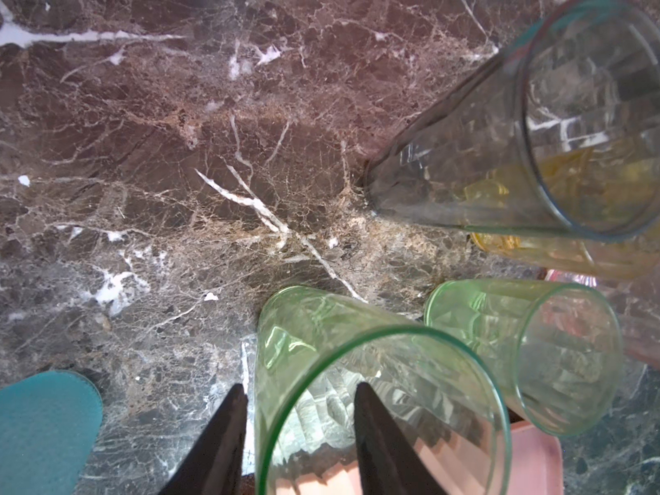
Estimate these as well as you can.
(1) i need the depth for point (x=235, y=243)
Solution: 20.0 centimeters
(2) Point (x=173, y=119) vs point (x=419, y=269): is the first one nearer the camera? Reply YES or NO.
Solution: YES
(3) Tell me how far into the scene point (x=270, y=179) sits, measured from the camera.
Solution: 20.7 centimeters
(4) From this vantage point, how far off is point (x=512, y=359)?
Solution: 16.9 centimeters
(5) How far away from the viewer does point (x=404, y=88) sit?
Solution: 24.3 centimeters
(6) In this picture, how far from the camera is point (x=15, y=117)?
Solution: 15.1 centimeters
